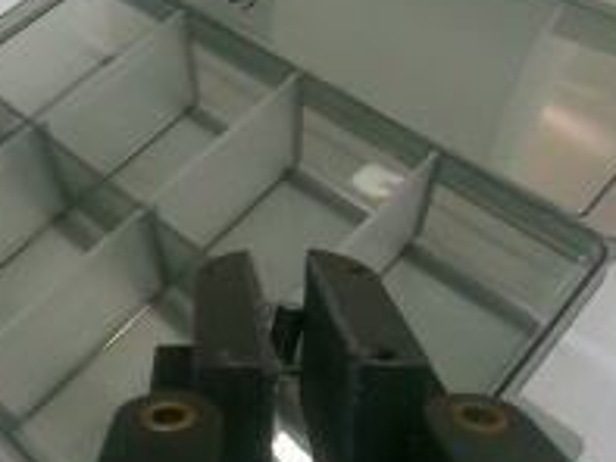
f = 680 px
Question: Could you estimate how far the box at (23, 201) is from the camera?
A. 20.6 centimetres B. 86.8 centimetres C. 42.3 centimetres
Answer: A. 20.6 centimetres

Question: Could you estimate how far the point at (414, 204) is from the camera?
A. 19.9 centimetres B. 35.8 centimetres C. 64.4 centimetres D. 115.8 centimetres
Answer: A. 19.9 centimetres

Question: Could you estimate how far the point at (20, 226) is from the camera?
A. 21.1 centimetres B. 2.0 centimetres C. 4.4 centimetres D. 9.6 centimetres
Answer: A. 21.1 centimetres

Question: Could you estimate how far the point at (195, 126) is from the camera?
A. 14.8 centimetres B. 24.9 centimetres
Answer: B. 24.9 centimetres

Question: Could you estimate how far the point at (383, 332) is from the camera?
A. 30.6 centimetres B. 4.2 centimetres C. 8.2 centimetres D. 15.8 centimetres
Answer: C. 8.2 centimetres

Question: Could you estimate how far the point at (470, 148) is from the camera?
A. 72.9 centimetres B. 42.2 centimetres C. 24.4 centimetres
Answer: C. 24.4 centimetres

